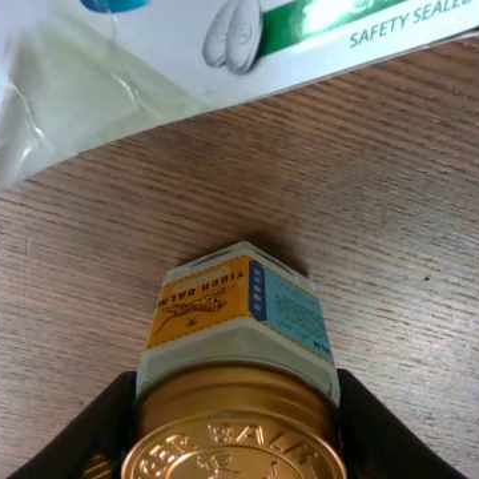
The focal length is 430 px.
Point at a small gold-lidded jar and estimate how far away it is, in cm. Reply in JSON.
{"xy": [236, 423], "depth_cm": 6.6}
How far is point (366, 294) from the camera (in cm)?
11.6
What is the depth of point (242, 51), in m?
0.057
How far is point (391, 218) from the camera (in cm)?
10.5
